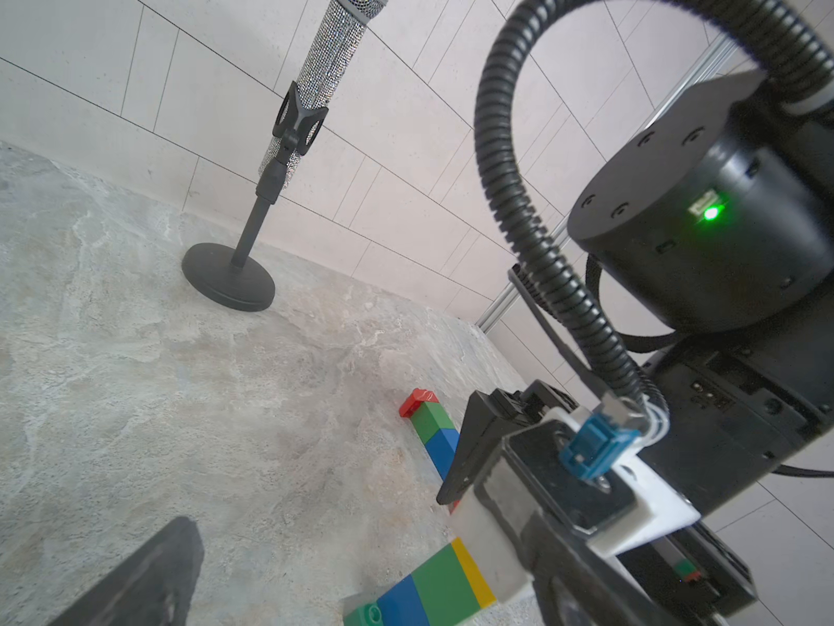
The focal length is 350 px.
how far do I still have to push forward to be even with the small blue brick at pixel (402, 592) 7.1 cm.
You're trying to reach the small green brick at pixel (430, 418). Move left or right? Right.
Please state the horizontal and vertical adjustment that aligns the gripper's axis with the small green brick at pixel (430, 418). Right: 7.6 cm and down: 19.0 cm.
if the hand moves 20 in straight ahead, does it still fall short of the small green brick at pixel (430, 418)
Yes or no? No.
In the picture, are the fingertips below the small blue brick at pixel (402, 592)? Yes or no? No.
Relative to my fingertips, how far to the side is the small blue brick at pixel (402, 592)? Right: 2.4 cm.
